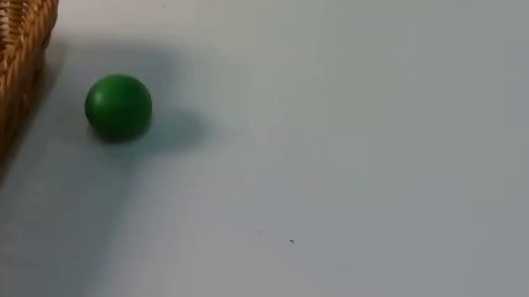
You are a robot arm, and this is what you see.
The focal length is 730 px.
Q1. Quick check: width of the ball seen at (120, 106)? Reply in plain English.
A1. To fit around the ball seen at (120, 106), the fingers should spread 4.3 centimetres.

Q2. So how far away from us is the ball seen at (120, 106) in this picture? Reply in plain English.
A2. From the viewpoint of this photo, the ball seen at (120, 106) is 48.0 centimetres away.

